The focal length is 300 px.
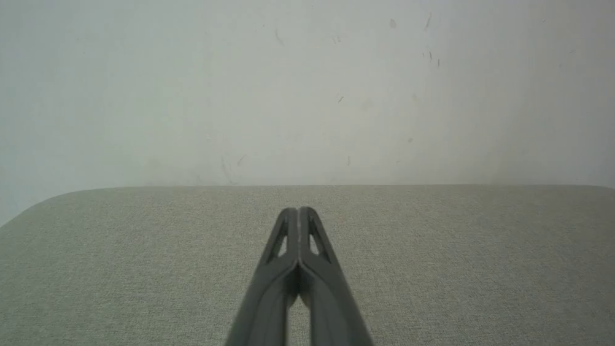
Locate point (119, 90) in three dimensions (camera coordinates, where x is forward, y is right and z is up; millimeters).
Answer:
(554, -347, 153)

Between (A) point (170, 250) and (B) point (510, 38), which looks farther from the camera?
(B) point (510, 38)

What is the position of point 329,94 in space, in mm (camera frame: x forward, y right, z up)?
(581, 42, 150)

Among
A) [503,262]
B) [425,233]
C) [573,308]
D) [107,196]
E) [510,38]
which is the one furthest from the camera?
[510,38]

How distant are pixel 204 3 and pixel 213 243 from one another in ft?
1.31

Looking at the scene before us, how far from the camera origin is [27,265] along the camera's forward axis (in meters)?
0.32

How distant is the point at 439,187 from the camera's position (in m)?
0.50

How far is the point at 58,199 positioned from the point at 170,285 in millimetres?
344

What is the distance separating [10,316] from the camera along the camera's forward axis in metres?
0.26

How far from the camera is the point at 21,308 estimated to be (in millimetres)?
266

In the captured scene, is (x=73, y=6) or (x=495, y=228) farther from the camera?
(x=73, y=6)

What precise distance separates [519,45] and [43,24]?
85.0 centimetres

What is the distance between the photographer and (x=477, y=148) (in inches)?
25.75

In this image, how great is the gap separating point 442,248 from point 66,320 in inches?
14.58

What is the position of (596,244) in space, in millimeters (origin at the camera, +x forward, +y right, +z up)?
(357, 351, -87)

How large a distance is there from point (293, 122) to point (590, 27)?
1.958 feet

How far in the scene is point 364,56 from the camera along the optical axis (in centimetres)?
55.2

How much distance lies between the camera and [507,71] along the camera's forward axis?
1.906 ft

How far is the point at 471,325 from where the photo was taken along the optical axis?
9.95 inches

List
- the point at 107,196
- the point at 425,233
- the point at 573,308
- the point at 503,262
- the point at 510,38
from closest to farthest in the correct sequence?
the point at 573,308 → the point at 503,262 → the point at 425,233 → the point at 107,196 → the point at 510,38

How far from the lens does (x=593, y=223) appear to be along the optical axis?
40.4 cm

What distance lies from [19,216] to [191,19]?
40.5cm

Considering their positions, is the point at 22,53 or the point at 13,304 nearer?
the point at 13,304
